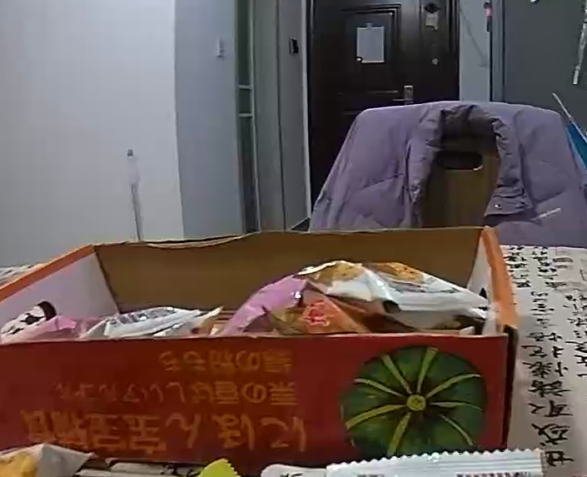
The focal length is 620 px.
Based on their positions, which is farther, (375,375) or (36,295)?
(36,295)

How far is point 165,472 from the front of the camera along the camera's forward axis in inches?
10.95

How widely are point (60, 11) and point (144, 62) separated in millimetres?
607

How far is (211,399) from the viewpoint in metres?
0.26

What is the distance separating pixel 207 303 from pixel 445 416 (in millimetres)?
296

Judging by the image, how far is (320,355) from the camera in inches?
9.41

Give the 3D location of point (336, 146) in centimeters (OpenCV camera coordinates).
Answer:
(31.9, -73.5, 490.3)

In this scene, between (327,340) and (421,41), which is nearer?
(327,340)

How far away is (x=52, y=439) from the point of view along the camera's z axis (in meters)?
0.29

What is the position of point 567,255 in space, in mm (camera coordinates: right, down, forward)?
(299, 11, 640)

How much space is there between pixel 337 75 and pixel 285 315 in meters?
4.74

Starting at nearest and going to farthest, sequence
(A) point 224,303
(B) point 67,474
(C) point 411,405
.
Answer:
(C) point 411,405 < (B) point 67,474 < (A) point 224,303

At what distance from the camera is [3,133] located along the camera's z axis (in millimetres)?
3084

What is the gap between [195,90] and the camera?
3.06 metres

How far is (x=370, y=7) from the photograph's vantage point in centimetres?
464.5

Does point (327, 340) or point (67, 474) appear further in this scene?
point (67, 474)

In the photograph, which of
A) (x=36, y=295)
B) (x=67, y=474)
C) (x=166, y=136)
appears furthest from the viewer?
(x=166, y=136)

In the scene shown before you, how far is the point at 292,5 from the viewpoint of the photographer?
455.2cm

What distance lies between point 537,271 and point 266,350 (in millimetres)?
415

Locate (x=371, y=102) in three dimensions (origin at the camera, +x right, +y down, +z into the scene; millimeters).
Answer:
(566, -1074, 4783)

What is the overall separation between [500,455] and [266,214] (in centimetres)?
404.9

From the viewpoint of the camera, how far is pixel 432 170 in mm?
1239

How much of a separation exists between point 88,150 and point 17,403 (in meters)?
2.89
